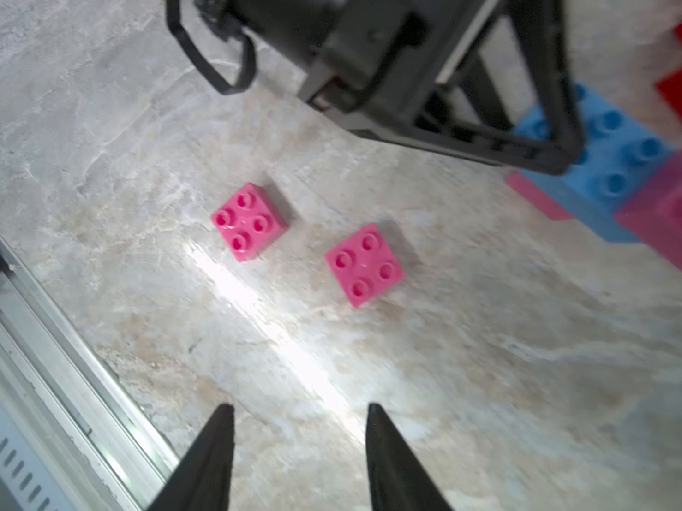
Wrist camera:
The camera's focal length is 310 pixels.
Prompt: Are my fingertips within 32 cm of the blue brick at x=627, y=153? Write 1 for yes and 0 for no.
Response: 1

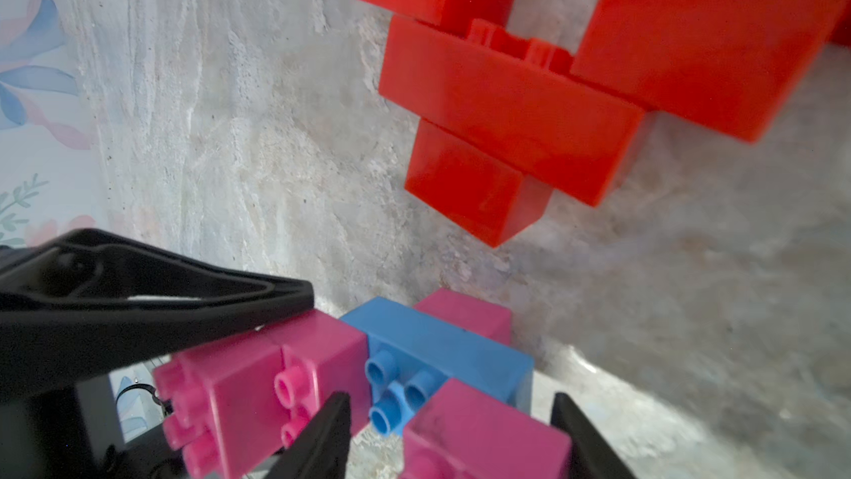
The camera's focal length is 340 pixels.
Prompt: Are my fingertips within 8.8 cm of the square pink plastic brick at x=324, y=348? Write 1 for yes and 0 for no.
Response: 1

